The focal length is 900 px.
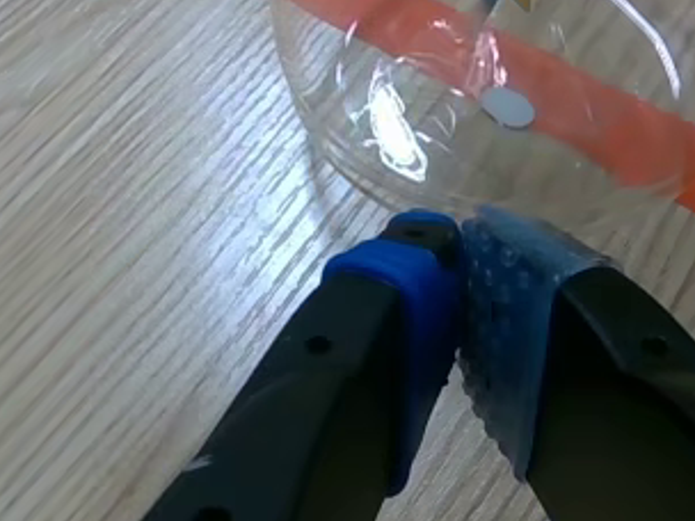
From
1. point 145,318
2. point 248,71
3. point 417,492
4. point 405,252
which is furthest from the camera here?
point 248,71

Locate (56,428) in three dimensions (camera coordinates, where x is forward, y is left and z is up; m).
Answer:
(0.167, 0.053, -0.030)

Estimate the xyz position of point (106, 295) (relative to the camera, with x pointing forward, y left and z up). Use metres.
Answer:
(0.180, 0.047, -0.007)

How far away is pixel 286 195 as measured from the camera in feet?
0.61

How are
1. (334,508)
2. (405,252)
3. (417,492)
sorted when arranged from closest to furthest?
1. (334,508)
2. (405,252)
3. (417,492)

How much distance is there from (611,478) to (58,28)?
6.62 inches

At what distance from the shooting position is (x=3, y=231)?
7.43 inches

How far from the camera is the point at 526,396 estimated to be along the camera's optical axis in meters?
0.13

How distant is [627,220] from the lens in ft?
0.58

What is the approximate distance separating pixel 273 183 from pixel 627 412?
0.10m

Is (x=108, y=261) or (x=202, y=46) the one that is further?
(x=202, y=46)

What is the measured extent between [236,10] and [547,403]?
13.1cm

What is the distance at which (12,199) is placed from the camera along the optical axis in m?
0.19

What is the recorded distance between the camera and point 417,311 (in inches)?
4.98

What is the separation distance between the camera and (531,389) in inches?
4.94

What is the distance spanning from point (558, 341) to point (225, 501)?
0.181ft

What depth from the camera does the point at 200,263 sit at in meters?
0.18

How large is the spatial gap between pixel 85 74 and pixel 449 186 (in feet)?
0.30

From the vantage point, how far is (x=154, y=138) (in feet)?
0.65

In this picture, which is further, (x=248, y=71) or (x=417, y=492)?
(x=248, y=71)

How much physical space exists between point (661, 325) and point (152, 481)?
9.4 cm

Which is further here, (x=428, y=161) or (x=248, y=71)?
(x=248, y=71)

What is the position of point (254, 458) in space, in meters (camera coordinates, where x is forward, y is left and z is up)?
(0.088, 0.009, -0.019)
